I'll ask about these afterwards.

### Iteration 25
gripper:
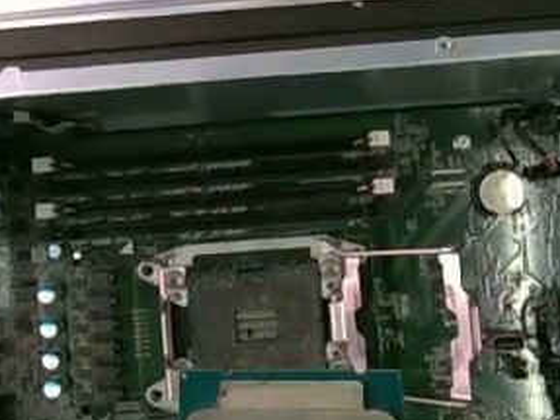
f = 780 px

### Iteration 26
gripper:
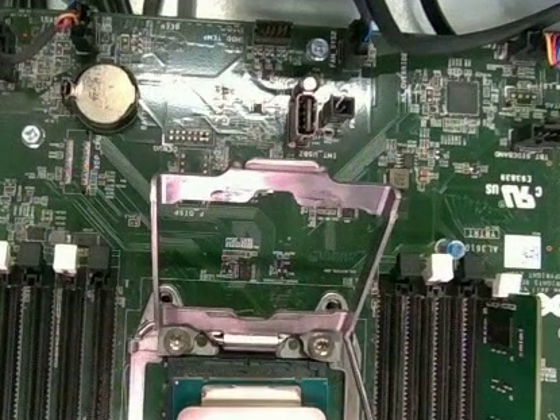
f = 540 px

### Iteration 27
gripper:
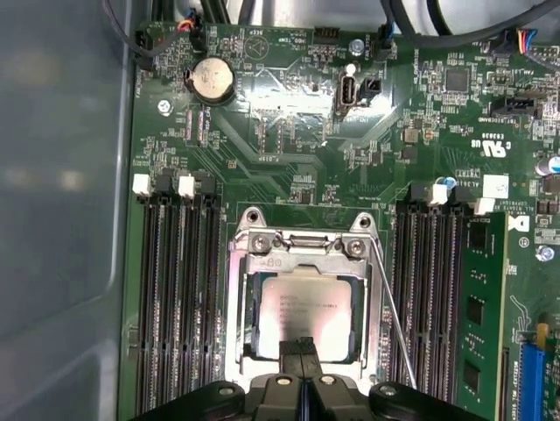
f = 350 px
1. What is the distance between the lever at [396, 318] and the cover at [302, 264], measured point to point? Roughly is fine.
My estimate is 5 centimetres.
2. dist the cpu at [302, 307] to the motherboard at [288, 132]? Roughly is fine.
Approximately 9 centimetres.
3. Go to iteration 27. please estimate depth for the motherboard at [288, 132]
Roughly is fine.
Roughly 17 centimetres.
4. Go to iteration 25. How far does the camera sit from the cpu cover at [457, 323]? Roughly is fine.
Looks like 35 centimetres.
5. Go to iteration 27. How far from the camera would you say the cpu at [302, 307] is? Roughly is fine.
About 17 centimetres from the camera.
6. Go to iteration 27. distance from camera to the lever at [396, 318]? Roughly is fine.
It's roughly 17 centimetres from the lens.
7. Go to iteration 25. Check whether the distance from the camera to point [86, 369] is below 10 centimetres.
No
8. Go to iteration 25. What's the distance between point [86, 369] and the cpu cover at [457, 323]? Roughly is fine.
Roughly 17 centimetres in a straight line.
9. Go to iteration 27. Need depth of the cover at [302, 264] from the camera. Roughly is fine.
It's about 17 centimetres away.
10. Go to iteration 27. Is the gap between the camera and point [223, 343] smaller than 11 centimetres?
No
